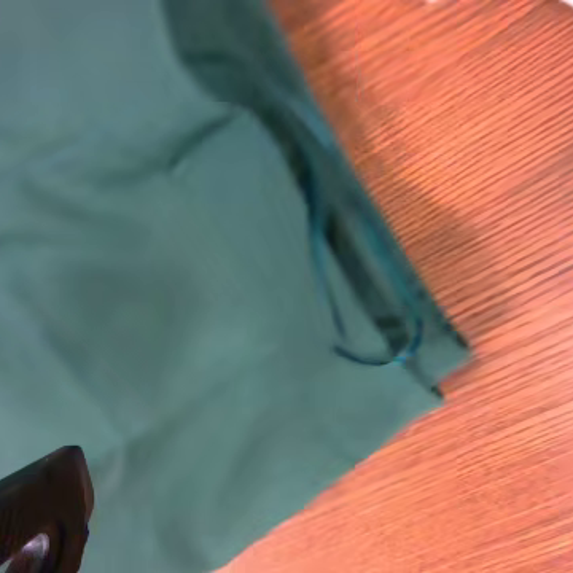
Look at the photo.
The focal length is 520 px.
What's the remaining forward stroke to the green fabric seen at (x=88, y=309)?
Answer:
4.8 inches.
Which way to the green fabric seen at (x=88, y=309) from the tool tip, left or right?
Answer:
Left.
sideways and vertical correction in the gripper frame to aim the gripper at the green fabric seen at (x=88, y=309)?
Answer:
Left: 4.4 inches, then down: 1.1 inches.
